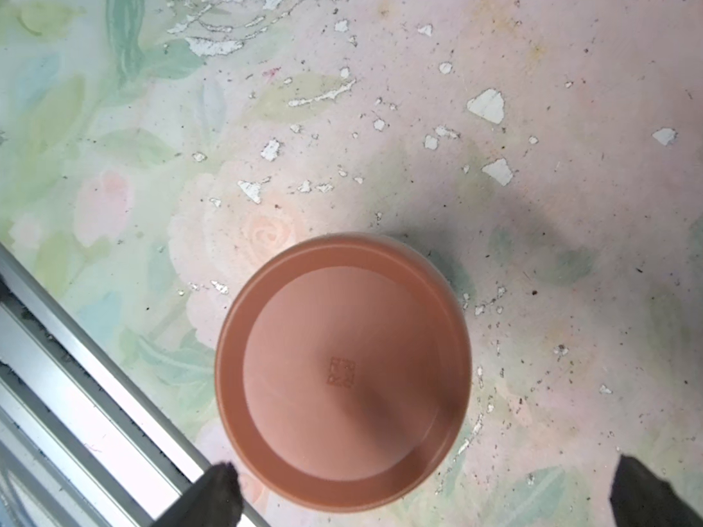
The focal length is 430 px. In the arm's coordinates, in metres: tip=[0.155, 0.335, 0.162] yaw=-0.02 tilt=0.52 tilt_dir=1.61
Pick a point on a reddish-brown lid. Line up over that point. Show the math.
Reddish-brown lid: at (344, 344)
Spot straight below the gripper: (419, 416)
Offset right in the picture ≈ -0.022 m
Offset up in the picture ≈ 0.020 m
Picture right, in the arm's axes = (cos(yaw), sin(yaw)) = (cos(-0.02), sin(-0.02)) = (1.000, -0.020)
Picture up, in the arm's axes = (-sin(yaw), cos(yaw)) = (0.020, 1.000)
Move = offset right × picture right + offset up × picture up = -0.022 × (1.000, -0.020) + 0.020 × (0.020, 1.000) = (-0.022, 0.020) m
Target = tip + move = (0.155, 0.335) + (-0.022, 0.020) = (0.133, 0.355) m
Distance to move = √((-0.022)² + 0.020²) = 0.030 m
Lined up before the move (within 0.02 m)? 0.030 ≥ 0.02, so no
